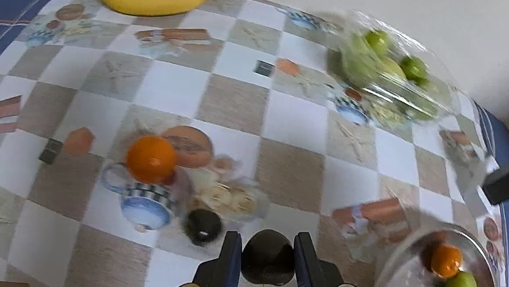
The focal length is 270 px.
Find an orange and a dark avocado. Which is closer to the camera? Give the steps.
Orange: at (151, 158), depth ≈ 19.0 cm
Dark avocado: at (268, 261), depth ≈ 11.3 cm
Comparison: 11.3 < 19.0
Answer: dark avocado
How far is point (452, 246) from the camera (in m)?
0.231
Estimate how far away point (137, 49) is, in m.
0.266
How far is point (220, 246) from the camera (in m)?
0.207
